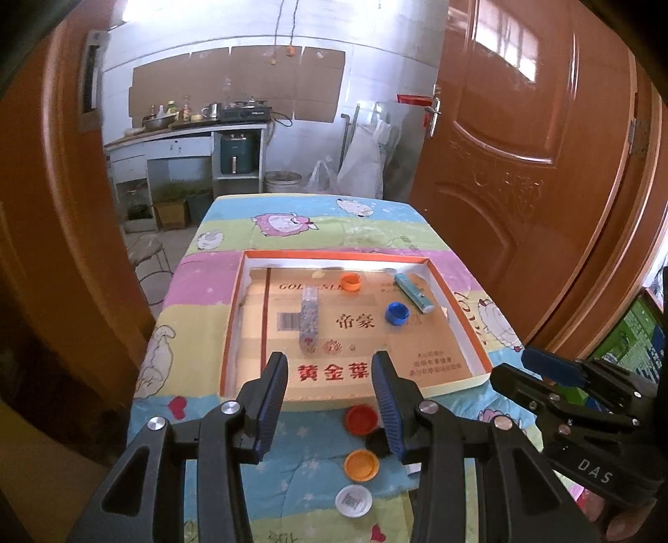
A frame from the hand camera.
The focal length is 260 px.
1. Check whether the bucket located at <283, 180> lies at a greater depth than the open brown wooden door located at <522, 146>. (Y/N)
Y
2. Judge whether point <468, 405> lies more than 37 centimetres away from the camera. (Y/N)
N
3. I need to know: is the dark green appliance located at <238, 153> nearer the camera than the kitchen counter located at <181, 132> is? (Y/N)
N
